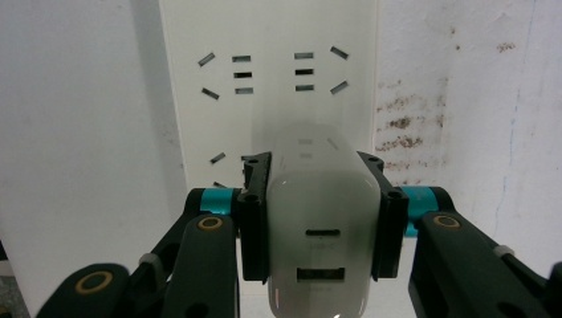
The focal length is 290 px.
Now find how far the surface at (223, 20) is from the glossy white charger at (322, 231).
(A) 0.605 m
(B) 0.088 m
(C) 0.319 m
(D) 0.168 m

(B)

Range to the white power strip at (269, 80)?
(A) 0.119 m
(B) 0.238 m
(C) 0.477 m
(D) 0.059 m

(A)

Depth-wise, how much farther is the surface at (268, 113) than the glossy white charger at (322, 231)?
(A) 0.032 m
(B) 0.022 m
(C) 0.046 m

(C)

distance camera the surface at (41, 129)
(A) 0.155 m
(B) 0.077 m

(A)

